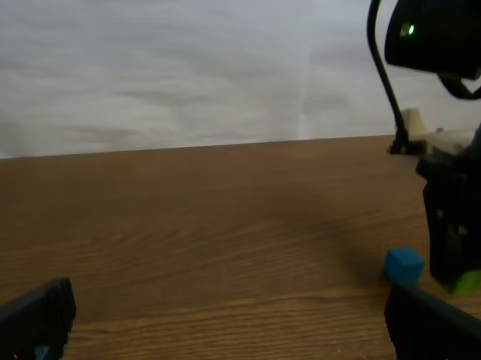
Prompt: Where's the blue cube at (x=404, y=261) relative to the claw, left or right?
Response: right

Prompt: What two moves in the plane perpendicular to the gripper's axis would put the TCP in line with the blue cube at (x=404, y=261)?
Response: 16.8 centimeters to the right, then 14.6 centimeters down.

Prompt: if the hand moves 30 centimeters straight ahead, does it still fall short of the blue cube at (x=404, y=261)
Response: No.

